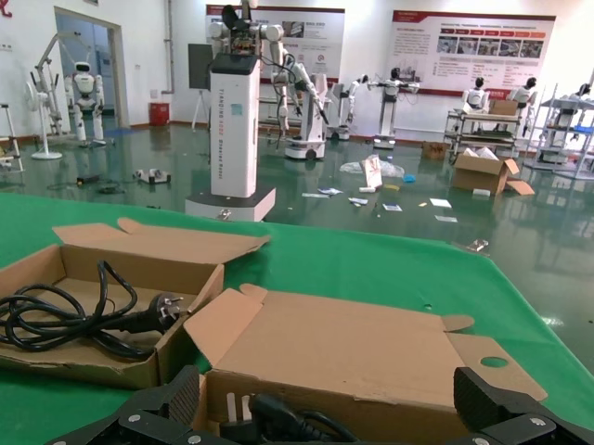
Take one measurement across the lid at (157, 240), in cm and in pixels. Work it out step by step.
Real span: about 30.9 cm
Endpoints: (55, 227), (251, 252)
Span in pixels = sqrt((251 - 55)^2 + (252 - 227)^2) = 198 px
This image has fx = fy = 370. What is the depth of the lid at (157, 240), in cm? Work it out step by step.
Depth = focal length * real span / span in pixels = 370 * 30.9 / 198 = 57.7 cm
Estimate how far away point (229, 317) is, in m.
0.40
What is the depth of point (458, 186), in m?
4.66
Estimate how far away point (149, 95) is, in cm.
670.8
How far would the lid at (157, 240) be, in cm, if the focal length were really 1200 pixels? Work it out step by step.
Depth = focal length * real span / span in pixels = 1200 * 30.9 / 198 = 187.3 cm
